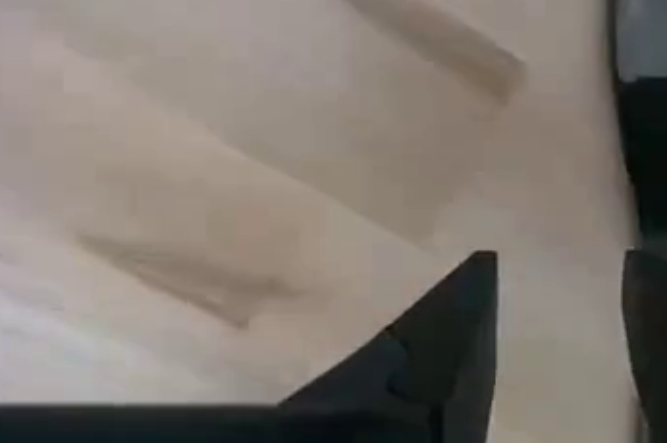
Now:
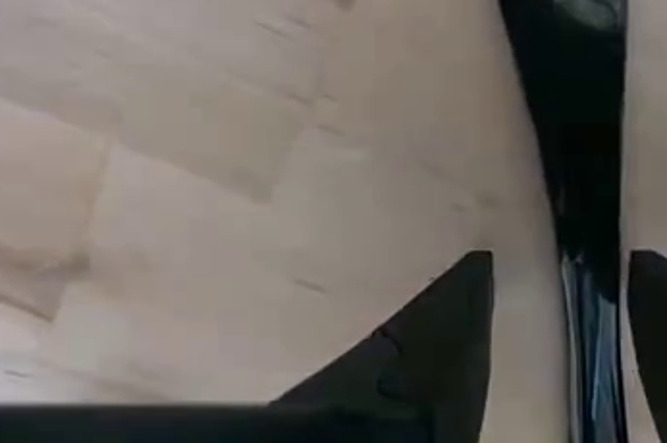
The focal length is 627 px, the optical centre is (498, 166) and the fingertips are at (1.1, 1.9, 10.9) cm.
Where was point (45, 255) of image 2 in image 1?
[251, 276]
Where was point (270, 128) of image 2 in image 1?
[432, 189]
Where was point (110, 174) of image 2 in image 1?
[312, 217]
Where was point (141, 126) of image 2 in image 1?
[341, 182]
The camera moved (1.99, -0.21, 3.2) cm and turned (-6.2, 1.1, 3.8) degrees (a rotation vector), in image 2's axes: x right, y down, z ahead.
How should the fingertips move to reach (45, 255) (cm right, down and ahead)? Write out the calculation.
Match in image 1: (251, 276)
Lens distortion: small
Without the rotation = (251, 276) rotated by (6.2, -1.1, -3.8) degrees = (246, 224)
Disparity in x = 246 - 45 = 201 px
Pixels from centre = 246 - 498 = -252 px
Depth = (focal length × move right - pixels from centre × move ahead) / disparity = (627 × 1.99 - (-252) × 3.2) / 201 = (1247.73 - (-806.4)) / 201 = 2054.13 / 201 = 10.2 cm
Right of the camera = (x - centre x) × depth / focal length = (45 - 498) × 10.2 / 627 = -7.4 cm
Down from the camera = (y - centre y) × depth / focal length = (255 - 166) × 10.2 / 627 = 1.4 cm
Offset = (right, down, depth) - fingertips = (-7.4, 1.4, 10.2) - (1.1, 1.9, 10.9) = (-8.5, -0.5, -0.7) cm
Is that point where the fingertips would close? no
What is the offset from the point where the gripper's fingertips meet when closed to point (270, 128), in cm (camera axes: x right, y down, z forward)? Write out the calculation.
Match in image 1: (432, 189)
Lens distortion: small
Without the rotation = (432, 189) rotated by (6.2, -1.1, -3.8) degrees = (419, 126)
Disparity in x = 419 - 270 = 149 px
Pixels from centre = 419 - 498 = -79 px
Depth = (focal length × move right - pixels from centre × move ahead) / disparity = (627 × 1.99 - (-79) × 3.2) / 149 = (1247.73 - (-252.8)) / 149 = 1500.53 / 149 = 10.1 cm
Right of the camera = (x - centre x) × depth / focal length = (270 - 498) × 10.1 / 627 = -3.7 cm
Down from the camera = (y - centre y) × depth / focal length = (128 - 166) × 10.1 / 627 = -0.6 cm
Offset = (right, down, depth) - fingertips = (-3.7, -0.6, 10.1) - (1.1, 1.9, 10.9) = (-4.8, -2.5, -0.8) cm
Is that point where the fingertips would close? no
